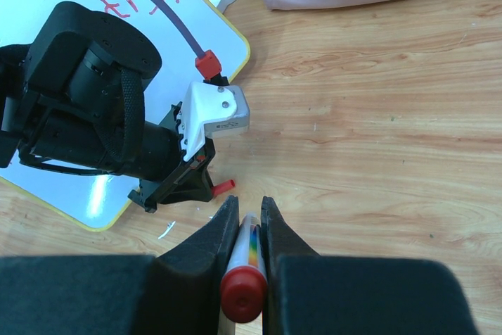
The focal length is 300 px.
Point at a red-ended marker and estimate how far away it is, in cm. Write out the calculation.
Pixel: (220, 188)
Opposite edges: (212, 192), (234, 182)
Apparent size = √((234 - 212)² + (192 - 182)²) = 24 px
True size ≈ 3.2 cm
Depth = focal length · true size / apparent size = 300 · 3.2 / 24 = 40.0 cm
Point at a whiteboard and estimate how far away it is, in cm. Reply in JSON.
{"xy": [7, 20], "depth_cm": 34.4}
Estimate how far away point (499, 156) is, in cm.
29.3
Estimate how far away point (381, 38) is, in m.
0.396
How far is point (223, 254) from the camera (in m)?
0.079
